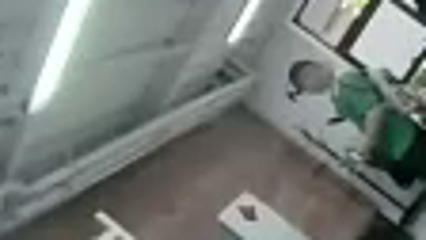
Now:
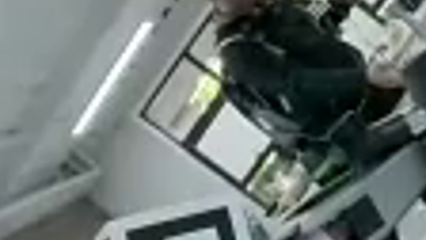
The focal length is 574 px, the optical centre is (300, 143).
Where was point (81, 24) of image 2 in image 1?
out of view
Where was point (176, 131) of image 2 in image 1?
[329, 36]
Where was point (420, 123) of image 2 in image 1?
moved
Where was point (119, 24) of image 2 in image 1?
out of view
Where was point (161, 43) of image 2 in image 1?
out of view
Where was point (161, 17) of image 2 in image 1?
out of view
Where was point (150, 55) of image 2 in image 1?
out of view
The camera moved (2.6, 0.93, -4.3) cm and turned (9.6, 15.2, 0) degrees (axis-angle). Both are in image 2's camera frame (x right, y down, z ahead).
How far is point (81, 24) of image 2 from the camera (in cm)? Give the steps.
Match in image 1: out of view, so can't triangulate
Estimated depth ~ 435.9 cm
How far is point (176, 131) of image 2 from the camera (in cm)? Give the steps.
Match in image 1: (329, 36)
Lens distortion: small
With the camera's turn undone = (329, 36) rotated by (-9.6, -15.2, 0) degrees = (175, 133)
Parallax in y = 133 - 131 = 2 px, too small to triangulate
Estimated depth ~ 487.3 cm
